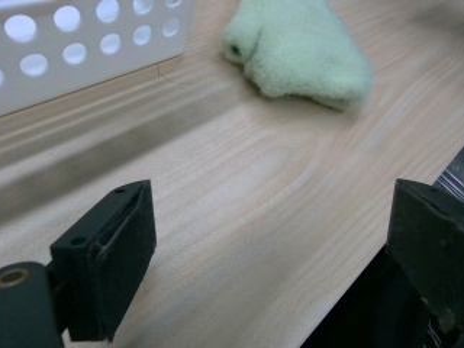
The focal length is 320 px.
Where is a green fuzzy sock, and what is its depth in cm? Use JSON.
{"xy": [287, 39], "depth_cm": 16.3}
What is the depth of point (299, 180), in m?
0.149
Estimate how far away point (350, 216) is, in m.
0.147
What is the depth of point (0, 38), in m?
0.099
